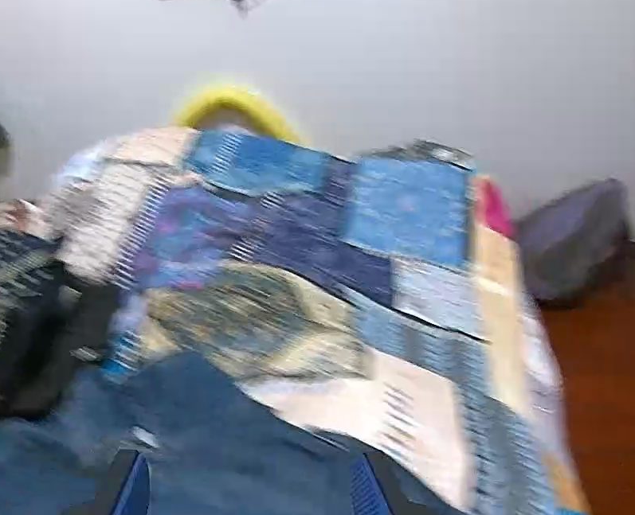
Operator: what depth is the bedspread at column 340, row 261 at
Roughly is fine.
Robot: The depth is 68 centimetres.
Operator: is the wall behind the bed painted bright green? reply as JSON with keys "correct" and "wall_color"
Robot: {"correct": false, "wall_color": "light grey"}
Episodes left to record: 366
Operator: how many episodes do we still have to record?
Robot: 366 episodes
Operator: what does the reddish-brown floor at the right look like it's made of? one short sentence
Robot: It looks like wood.
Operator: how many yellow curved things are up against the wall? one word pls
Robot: One
